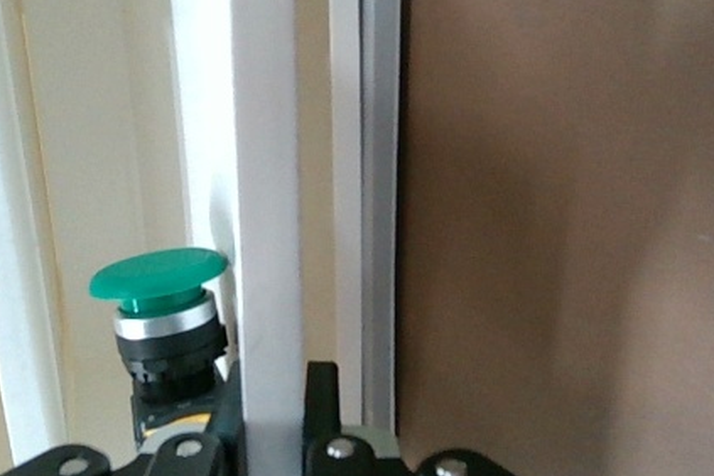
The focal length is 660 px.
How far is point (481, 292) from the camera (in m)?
0.230
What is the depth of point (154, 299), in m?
0.151
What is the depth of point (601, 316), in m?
0.177
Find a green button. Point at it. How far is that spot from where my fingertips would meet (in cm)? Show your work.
Where the fingertips would meet: pixel (283, 423), depth ≈ 16.4 cm
Green button: pixel (159, 282), depth ≈ 14.9 cm
Forward = object depth - fingertip depth = 14.9 - 16.4 = -1.5 cm
Right of the fingertips ≈ -2.7 cm
Down from the fingertips ≈ -3.8 cm
Total distance = sqrt(forward^2 + right^2 + down^2) = sqrt((-1.5)^2 + (-2.7)^2 + (-3.8)^2) = 4.9 cm
